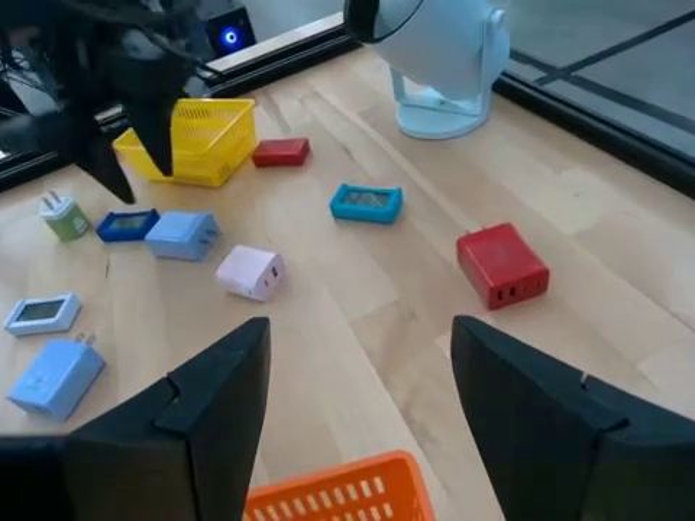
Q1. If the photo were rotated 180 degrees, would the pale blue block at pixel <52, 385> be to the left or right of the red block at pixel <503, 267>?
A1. right

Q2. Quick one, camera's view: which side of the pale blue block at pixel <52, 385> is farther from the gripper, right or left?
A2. left

